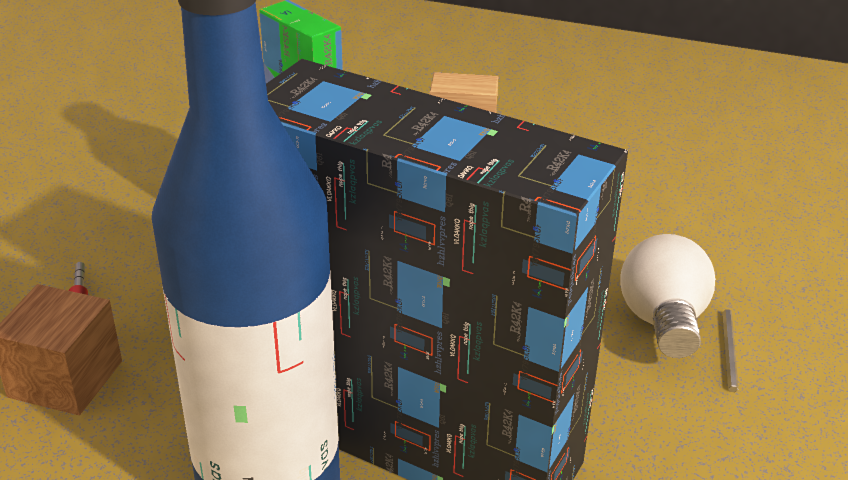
<question>the cube located at column 58, row 349 or the box located at column 457, row 275 nearer to camera
A: the box
B: the cube</question>
<answer>A</answer>
<question>What is the distance between the camera and the bulb located at column 669, row 289?
A: 664 mm
B: 3887 mm
C: 1196 mm
D: 2156 mm</question>
<answer>A</answer>
<question>Tell me which of pixel column 371, row 200 and pixel column 171, row 64 sits nearer to the lens.
A: pixel column 371, row 200
B: pixel column 171, row 64</question>
<answer>A</answer>
<question>What's the length of the vector from the box located at column 457, row 275 to the cube located at column 58, row 349?
A: 115 mm
B: 54 mm
C: 248 mm
D: 534 mm</question>
<answer>C</answer>
<question>Estimate the camera's range to pixel column 181, row 453.
A: 612 mm
B: 1935 mm
C: 1088 mm</question>
<answer>A</answer>
<question>How far is it from pixel column 418, row 352 over to the bulb located at column 669, row 289?
A: 83 mm
B: 197 mm
C: 54 mm
D: 128 mm</question>
<answer>B</answer>
